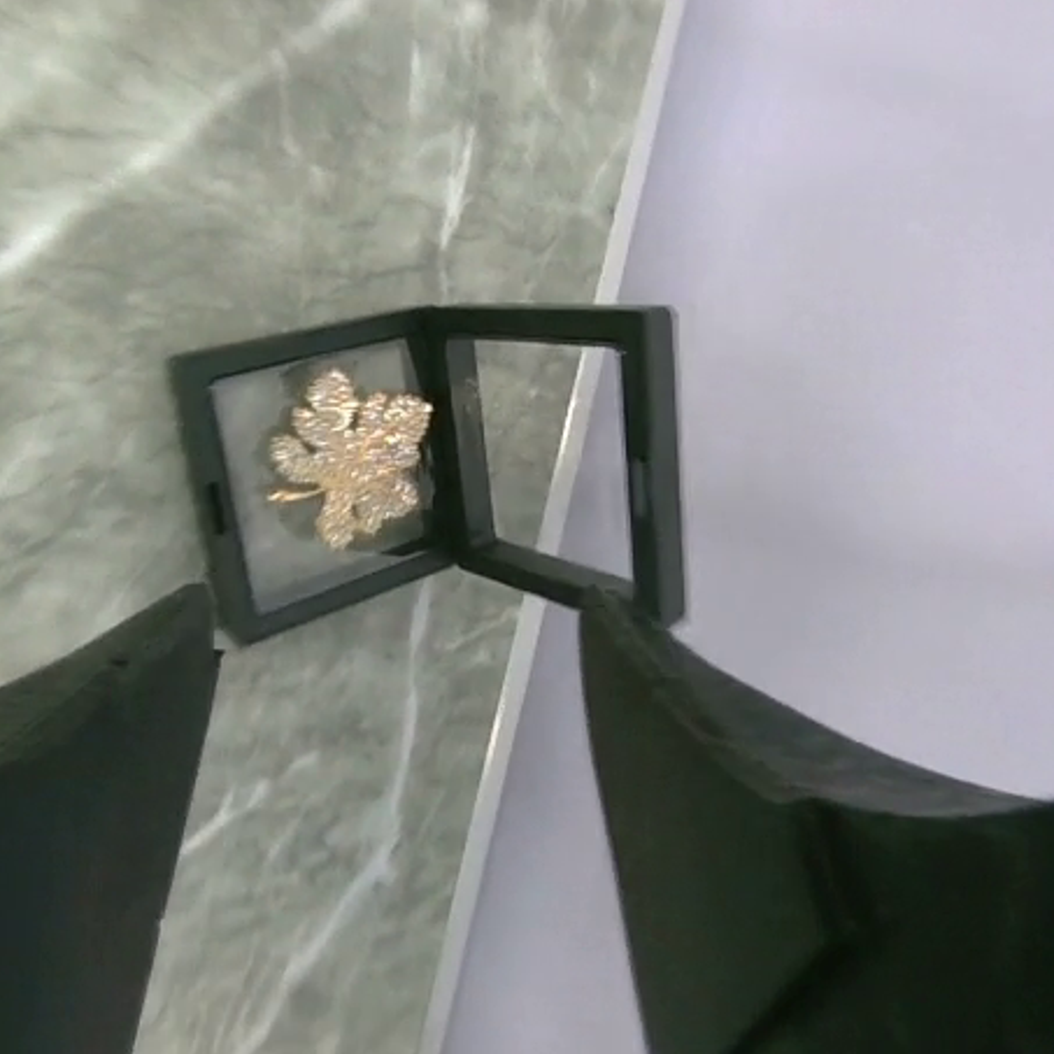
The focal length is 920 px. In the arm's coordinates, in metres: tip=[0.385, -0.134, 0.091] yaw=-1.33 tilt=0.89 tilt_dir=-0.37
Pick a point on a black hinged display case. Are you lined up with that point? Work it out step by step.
Black hinged display case: at (333, 440)
Going straight down, the gripper lands at: (213, 524)
Error right in the picture ≈ 0.033 m
Error up in the picture ≈ 0.017 m
Picture right, in the arm's axes = (cos(yaw), sin(yaw)) = (cos(-1.33), sin(-1.33)) = (0.238, -0.971)
Picture up, in the arm's axes = (-sin(yaw), cos(yaw)) = (0.971, 0.238)
Move = error right × picture right + error up × picture up = 0.033 × (0.238, -0.971) + 0.017 × (0.971, 0.238) = (0.024, -0.028) m
New position = tip + move = (0.385, -0.134) + (0.024, -0.028) = (0.409, -0.162) m
Length of the move = √(0.024² + (-0.028)²) = 0.037 m
Lined up (within 0.02 m)? 0.037 ≥ 0.02, so no
